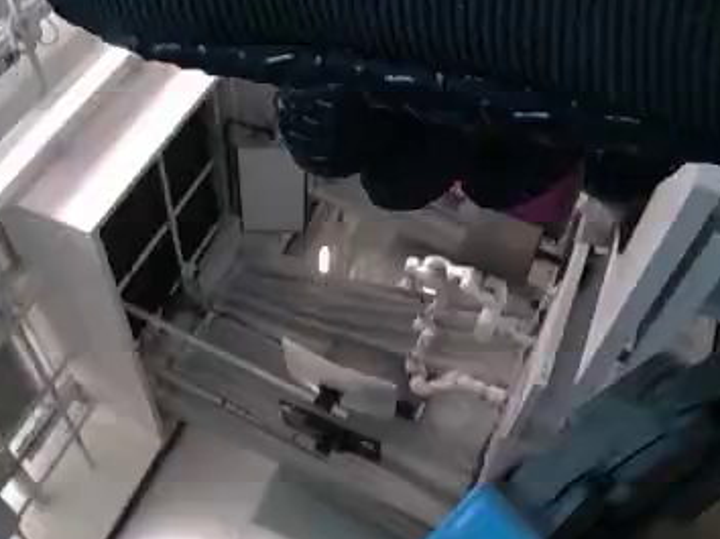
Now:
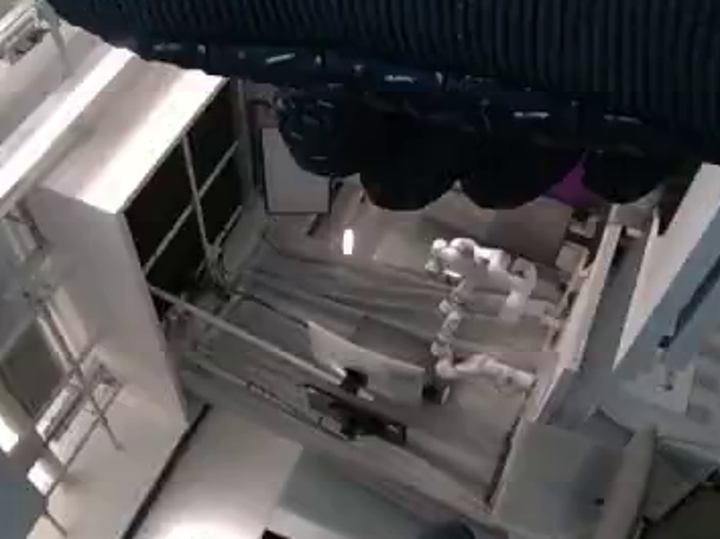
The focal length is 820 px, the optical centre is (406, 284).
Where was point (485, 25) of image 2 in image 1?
on the gripper
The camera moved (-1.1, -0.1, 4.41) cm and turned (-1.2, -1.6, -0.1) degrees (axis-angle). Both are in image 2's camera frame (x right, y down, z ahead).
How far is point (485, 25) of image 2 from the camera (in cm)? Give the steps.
Match in image 1: it moves with the camera, so can't triangulate
Depth by eye ~ 7.2 cm
